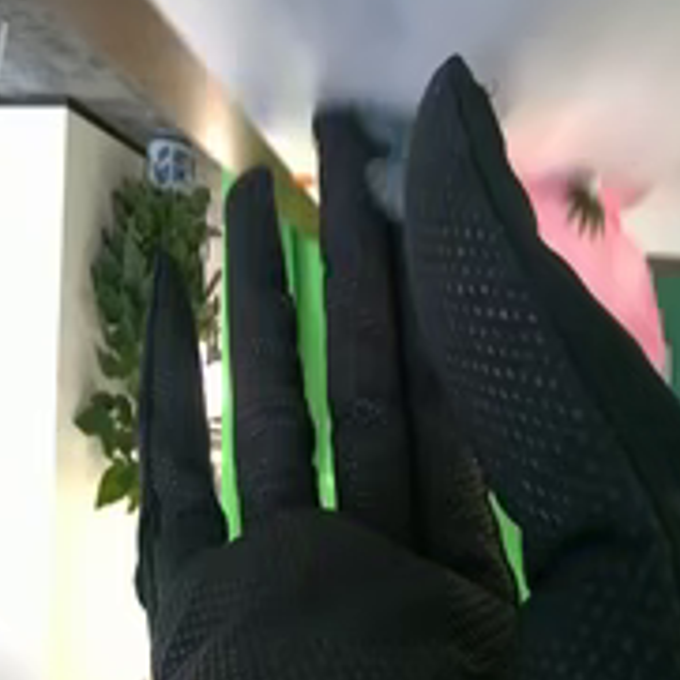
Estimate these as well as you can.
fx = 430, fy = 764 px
Q1. Please verify whether the lens is less than 40 inches from pixel column 16, row 557. Return a boolean.
A1. False

Q2. Depth to pixel column 418, row 84, please. Round it. Reply in plain English.
A2. Around 4 inches.

Q3. Give an estimate of the distance between pixel column 125, row 497 and pixel column 441, row 490. Round it. Reply in plain English.
A3. 122 inches

Q4. Measure how far pixel column 5, row 261 and pixel column 644, row 125 are from each other. Round it. Reply in plain English.
A4. I get 116 inches.

Q5. Looking at this photo, is pixel column 5, row 261 or pixel column 644, row 125 farther from where the picture was taken? Reply in plain English.
A5. My answer is pixel column 5, row 261.

Q6. Measured from the camera, is pixel column 125, row 497 farther than pixel column 441, row 490? Return a boolean.
A6. True

Q7. the depth at pixel column 516, row 95? Round it. Reply in plain English.
A7. 4 inches from the camera.

